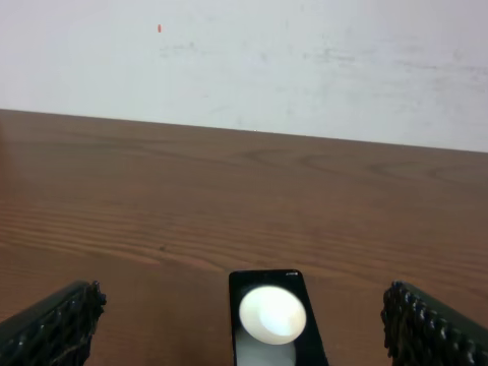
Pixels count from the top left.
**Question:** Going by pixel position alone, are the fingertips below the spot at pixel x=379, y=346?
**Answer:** no

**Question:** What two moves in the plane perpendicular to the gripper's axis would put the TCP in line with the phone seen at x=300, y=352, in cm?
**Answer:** right 4.3 centimetres, down 15.1 centimetres

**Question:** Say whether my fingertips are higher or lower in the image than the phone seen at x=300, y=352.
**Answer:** higher

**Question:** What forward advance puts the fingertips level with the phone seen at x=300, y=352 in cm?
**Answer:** 9.5 centimetres

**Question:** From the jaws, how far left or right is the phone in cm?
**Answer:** right 4.3 centimetres

